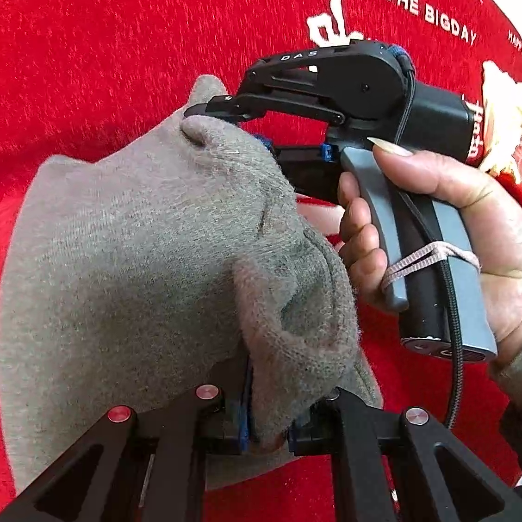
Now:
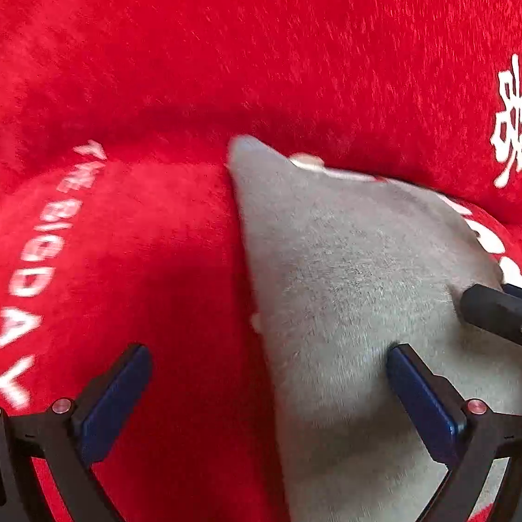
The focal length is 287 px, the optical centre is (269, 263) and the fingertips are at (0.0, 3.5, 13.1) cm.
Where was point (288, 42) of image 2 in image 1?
[69, 73]
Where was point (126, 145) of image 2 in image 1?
out of view
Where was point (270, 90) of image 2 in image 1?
[60, 116]
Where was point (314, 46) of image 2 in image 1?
[90, 66]
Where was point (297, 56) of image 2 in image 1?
[77, 81]
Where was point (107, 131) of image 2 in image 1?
out of view
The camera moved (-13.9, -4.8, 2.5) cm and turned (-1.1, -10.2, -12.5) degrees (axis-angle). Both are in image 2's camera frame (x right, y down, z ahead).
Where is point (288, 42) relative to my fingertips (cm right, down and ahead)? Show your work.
Same point in image 1: (69, 73)
Lens distortion: too large to triangulate
Depth ≈ 19.2 cm
Right of the camera ≈ 1.6 cm
Down from the camera ≈ -18.9 cm
From the fingertips = (right, down, depth) − fingertips = (1.6, -18.9, 19.2) − (0.0, 3.5, 13.1) = (1.6, -22.4, 6.1) cm
Would closing now pinch that exact spot? no
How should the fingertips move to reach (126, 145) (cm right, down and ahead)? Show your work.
Same point in image 1: out of view, so can't triangulate
Depth ≈ 26.2 cm
Right of the camera ≈ -15.4 cm
Down from the camera ≈ -12.7 cm
From the fingertips = (right, down, depth) − fingertips = (-15.4, -12.7, 26.2) − (0.0, 3.5, 13.1) = (-15.4, -16.2, 13.1) cm
Would closing now pinch that exact spot? no
